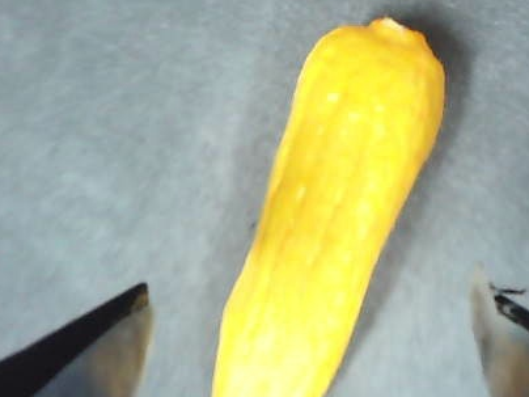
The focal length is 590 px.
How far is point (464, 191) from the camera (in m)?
0.185
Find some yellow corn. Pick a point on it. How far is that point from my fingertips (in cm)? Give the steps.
Where the fingertips would meet: at (316, 299), depth ≈ 13.4 cm
Yellow corn: at (365, 115), depth ≈ 15.4 cm
Forward = object depth - fingertip depth = 15.4 - 13.4 = 2.0 cm
Right of the fingertips ≈ 1.3 cm
Down from the fingertips ≈ -4.4 cm
Straight-line distance = √(forward² + right² + down²) = √(2.0² + 1.3² + (-4.4)²) = 5.0 cm
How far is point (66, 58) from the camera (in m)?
0.199
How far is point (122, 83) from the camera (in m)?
0.197
